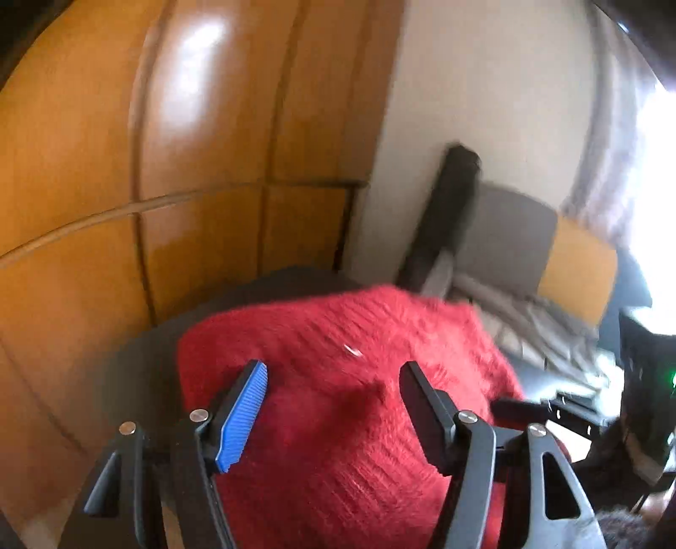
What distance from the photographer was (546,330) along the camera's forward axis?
25.44 inches

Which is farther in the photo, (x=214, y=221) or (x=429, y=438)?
(x=214, y=221)

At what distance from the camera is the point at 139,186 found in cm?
39.7

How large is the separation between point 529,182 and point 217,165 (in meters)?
1.190

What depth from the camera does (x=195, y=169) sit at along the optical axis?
492 mm

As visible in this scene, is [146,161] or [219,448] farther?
[146,161]

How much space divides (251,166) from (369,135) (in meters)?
0.667

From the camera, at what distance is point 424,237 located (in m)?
1.060

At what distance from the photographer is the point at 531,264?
799 millimetres

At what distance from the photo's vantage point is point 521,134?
2.478 ft

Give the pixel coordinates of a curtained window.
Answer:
[612, 178]

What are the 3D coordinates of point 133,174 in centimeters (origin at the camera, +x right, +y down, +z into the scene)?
(-40.4, -24.2, 37.2)

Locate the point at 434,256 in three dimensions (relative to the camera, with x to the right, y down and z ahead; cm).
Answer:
(42.3, -15.6, 102.8)

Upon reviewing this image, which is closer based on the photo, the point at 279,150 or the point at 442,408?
the point at 442,408

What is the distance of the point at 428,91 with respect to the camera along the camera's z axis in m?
0.879

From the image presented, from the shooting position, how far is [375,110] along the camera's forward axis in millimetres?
965

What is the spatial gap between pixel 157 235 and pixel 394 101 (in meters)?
1.167

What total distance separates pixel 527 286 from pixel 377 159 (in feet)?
2.934
